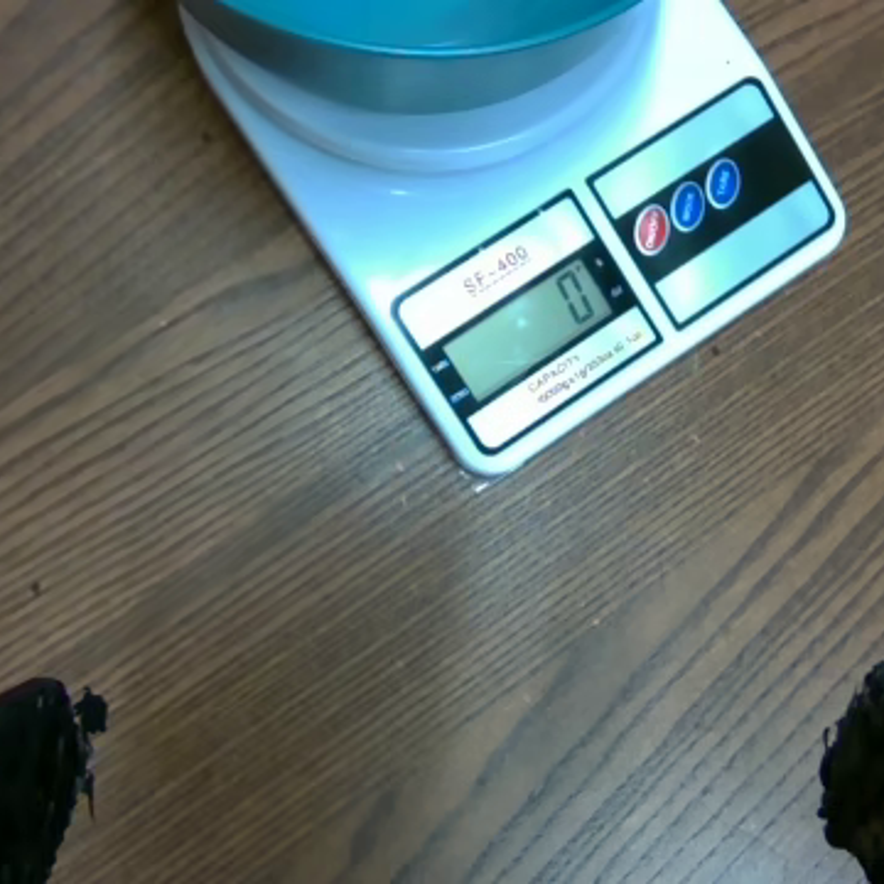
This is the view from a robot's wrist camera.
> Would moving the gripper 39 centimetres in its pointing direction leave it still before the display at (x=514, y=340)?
no
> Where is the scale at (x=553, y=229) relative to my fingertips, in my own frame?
2.5 centimetres right, 2.3 centimetres up and 17.9 centimetres forward in the hand's frame.
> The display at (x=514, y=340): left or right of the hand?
Easy: right.
